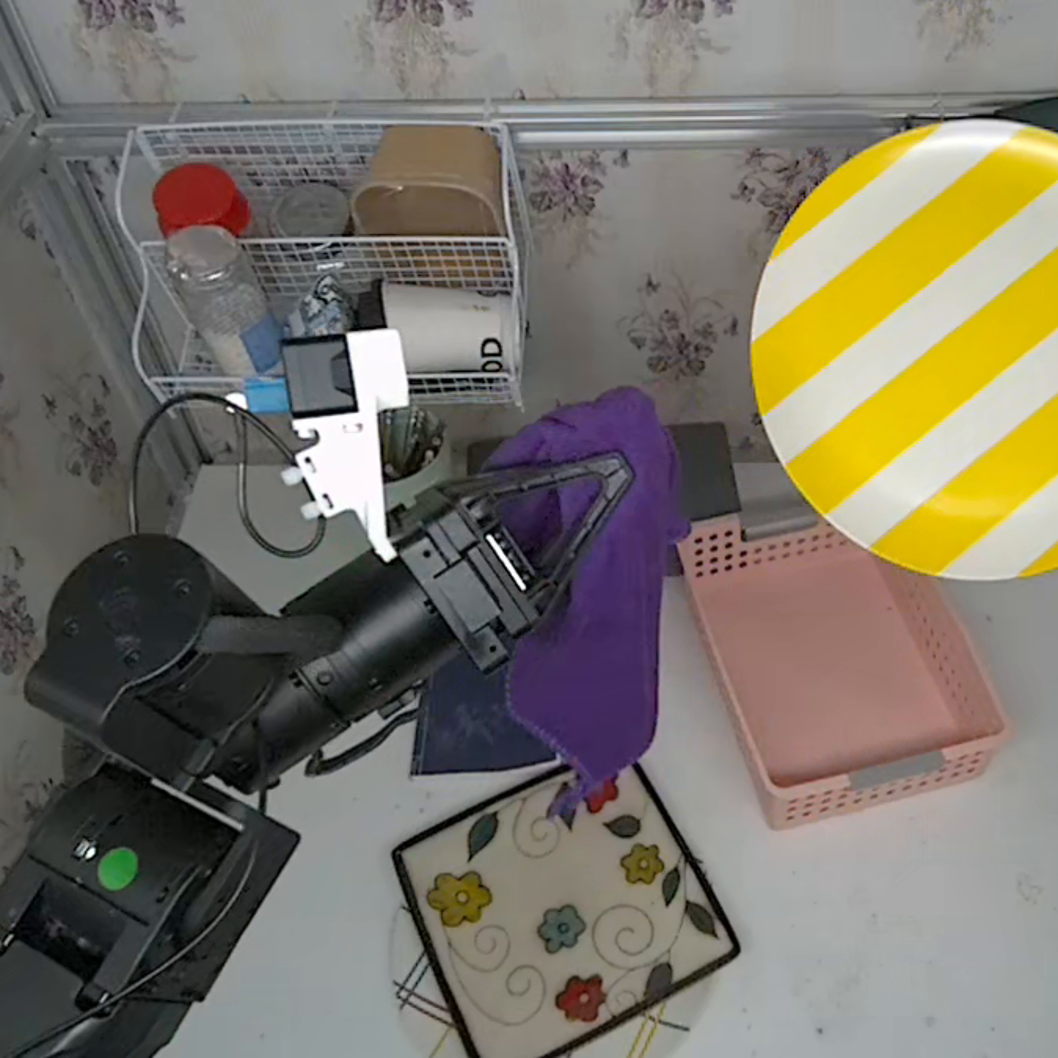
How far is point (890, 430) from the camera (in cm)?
63.5
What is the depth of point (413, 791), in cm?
98.5
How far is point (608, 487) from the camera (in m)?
0.495
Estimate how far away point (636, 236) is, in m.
1.086
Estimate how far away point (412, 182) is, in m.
0.898
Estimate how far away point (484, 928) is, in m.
0.885
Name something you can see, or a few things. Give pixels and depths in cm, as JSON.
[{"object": "round plaid plate", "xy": [627, 1050], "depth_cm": 83.3}, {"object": "purple cloth", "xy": [611, 617], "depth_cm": 50.7}, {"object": "square floral plate", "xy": [543, 933], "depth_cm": 87.8}, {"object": "yellow striped round plate", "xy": [964, 339], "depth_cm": 63.8}, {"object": "white cylindrical can", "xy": [466, 333], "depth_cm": 94.8}, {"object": "white wire basket", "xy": [251, 233], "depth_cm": 98.1}]
